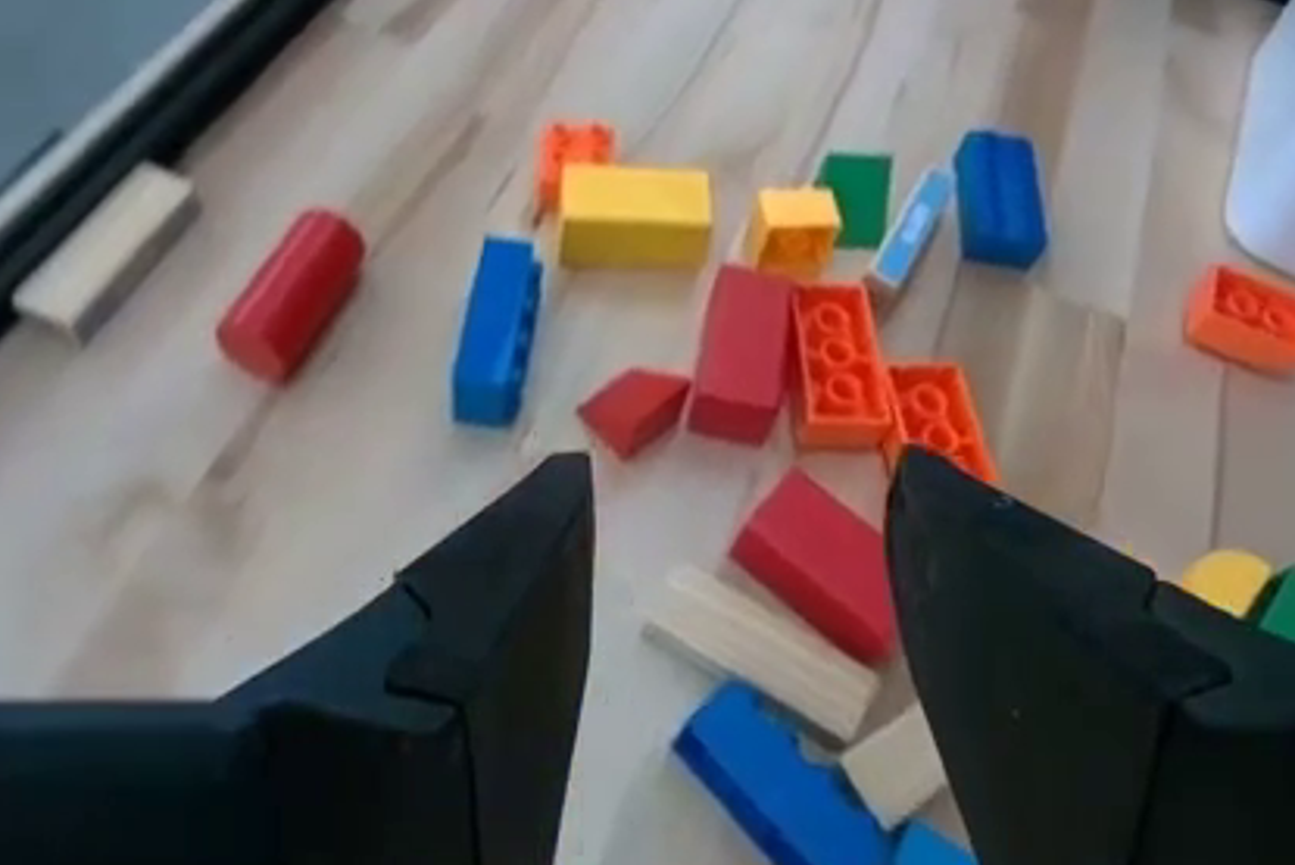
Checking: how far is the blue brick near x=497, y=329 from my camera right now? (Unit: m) 0.364 m
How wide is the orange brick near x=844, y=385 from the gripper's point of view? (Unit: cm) 3.1 cm
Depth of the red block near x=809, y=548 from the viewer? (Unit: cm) 33.6 cm
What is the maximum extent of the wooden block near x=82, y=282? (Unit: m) 0.077 m
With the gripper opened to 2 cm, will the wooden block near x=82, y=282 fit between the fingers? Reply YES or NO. NO
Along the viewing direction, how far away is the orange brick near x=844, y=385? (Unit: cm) 38.7 cm
